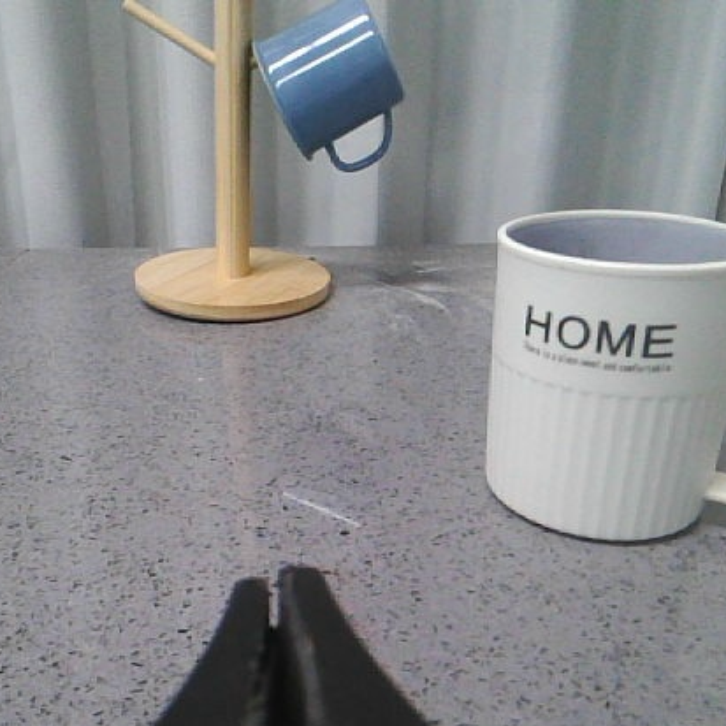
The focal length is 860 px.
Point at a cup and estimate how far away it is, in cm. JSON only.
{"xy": [621, 373], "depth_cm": 26.9}
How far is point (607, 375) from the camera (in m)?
0.271
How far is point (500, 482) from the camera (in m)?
0.317
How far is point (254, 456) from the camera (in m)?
0.358
